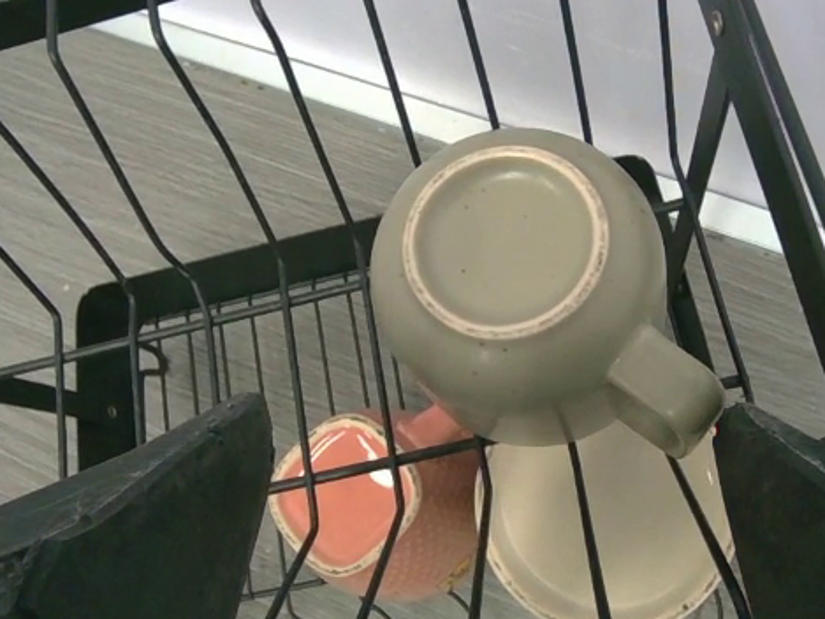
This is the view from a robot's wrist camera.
Which of the two, the handle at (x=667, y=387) or the pink mug at (x=430, y=561), is farther from the gripper's fingertips right now? Return JSON.
Answer:
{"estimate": "pink mug"}
If the beige-grey mug at (x=518, y=255) stays put, does the pink mug at (x=430, y=561) need a nudge closer to the camera or farther from the camera to meet it? Return JSON.
Answer:
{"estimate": "closer"}
which direction does the handle need to be dragged to reach the beige-grey mug at (x=518, y=255), right or left? Return JSON.
Answer:
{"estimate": "left"}
